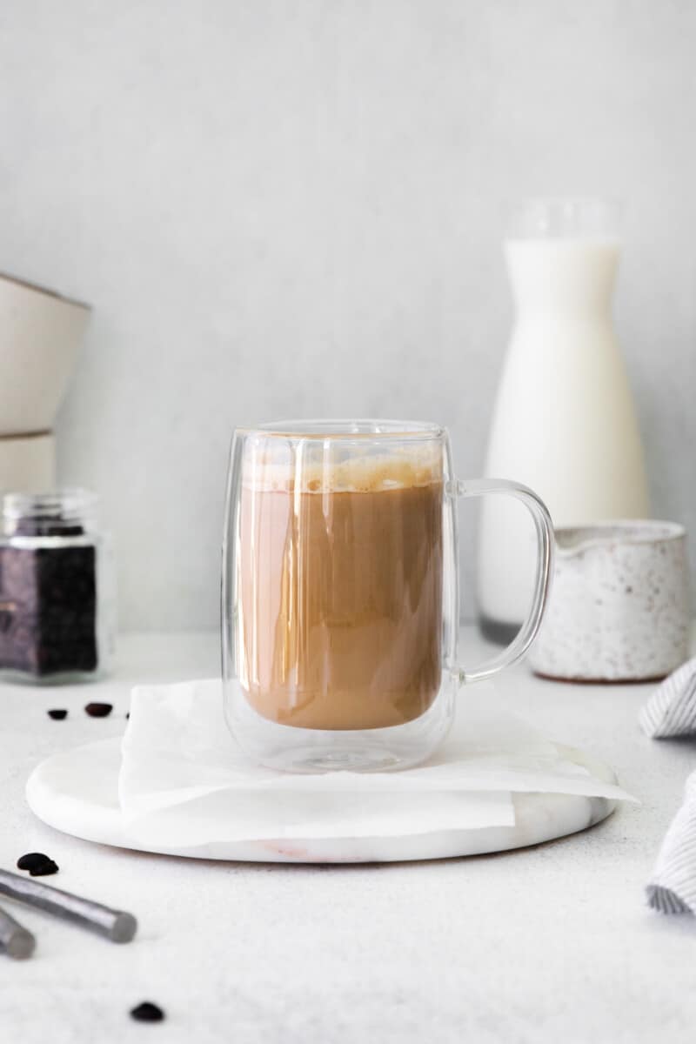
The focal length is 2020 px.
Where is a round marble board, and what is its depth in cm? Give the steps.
Pixel: (101, 820)
Opposite edges: (30, 804), (598, 820)
Size in pixels = sqrt((598 - 30)^2 + (820 - 804)^2) = 568 px
Actual size: about 19.2 cm
Distance = focal length * actual size / size in pixels = 2020 * 19.2 / 568 = 68.3 cm
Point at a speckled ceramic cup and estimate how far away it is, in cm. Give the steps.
Pixel: (616, 604)
Opposite edges: (576, 679), (659, 522)
Size in pixels = sqrt((659 - 576)^2 + (679 - 522)^2) = 178 px
Actual size: about 8.2 cm
Distance = focal length * actual size / size in pixels = 2020 * 8.2 / 178 = 93.1 cm
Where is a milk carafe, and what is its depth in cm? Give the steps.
Pixel: (558, 397)
Opposite edges: (504, 638), (579, 203)
Size in pixels = sqrt((579 - 504)^2 + (638 - 203)^2) = 441 px
Actual size: about 22.1 cm
Distance = focal length * actual size / size in pixels = 2020 * 22.1 / 441 = 101.2 cm
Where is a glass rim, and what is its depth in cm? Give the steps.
Pixel: (346, 430)
Opposite edges: (236, 430), (443, 430)
Size in pixels = 443 - 236 = 207 px
Actual size: about 7.7 cm
Distance = focal length * actual size / size in pixels = 2020 * 7.7 / 207 = 75.1 cm
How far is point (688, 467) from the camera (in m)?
1.12
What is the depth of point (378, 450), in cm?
70.7
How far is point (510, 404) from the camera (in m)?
1.02
